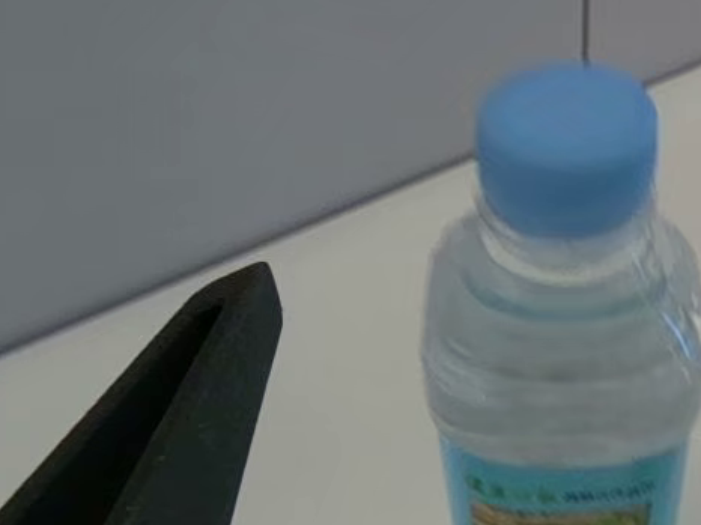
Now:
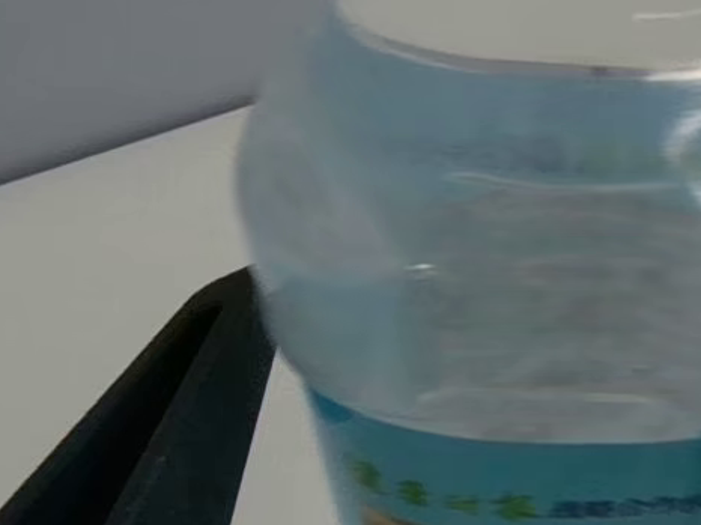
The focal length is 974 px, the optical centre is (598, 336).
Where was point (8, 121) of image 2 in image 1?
[172, 239]
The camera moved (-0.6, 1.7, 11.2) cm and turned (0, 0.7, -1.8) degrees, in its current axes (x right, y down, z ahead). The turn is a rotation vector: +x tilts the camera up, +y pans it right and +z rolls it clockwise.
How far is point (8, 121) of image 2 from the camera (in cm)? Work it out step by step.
In image 1: (172, 239)
Lens distortion: too large to triangulate
Depth ≈ 27.3 cm
